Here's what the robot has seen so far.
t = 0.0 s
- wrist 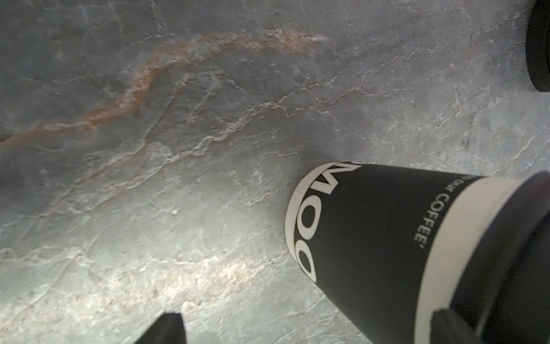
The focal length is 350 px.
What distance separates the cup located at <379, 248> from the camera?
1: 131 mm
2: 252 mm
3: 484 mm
1: 131 mm
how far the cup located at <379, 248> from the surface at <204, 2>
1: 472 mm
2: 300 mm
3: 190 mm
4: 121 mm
4: 121 mm
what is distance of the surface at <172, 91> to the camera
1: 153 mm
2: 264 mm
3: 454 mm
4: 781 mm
1: 153 mm
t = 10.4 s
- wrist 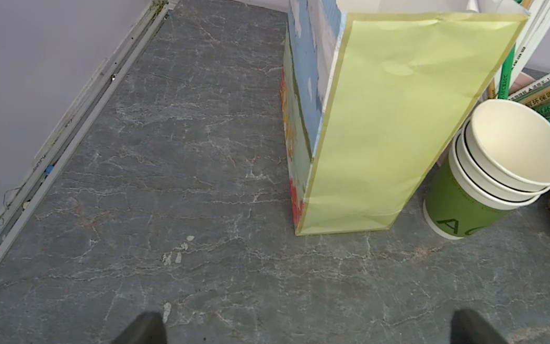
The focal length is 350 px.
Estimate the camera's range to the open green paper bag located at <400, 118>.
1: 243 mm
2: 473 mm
1: 243 mm
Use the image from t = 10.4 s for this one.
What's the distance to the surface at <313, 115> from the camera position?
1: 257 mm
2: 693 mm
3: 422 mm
1: 257 mm
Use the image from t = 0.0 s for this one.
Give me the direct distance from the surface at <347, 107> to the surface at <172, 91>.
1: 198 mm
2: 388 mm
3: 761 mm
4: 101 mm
4: 101 mm
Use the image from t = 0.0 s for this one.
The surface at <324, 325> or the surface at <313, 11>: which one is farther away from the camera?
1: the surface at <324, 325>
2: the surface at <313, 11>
1: the surface at <324, 325>
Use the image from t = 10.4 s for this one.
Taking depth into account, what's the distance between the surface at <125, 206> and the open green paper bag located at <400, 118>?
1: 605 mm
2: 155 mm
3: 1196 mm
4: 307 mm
4: 307 mm
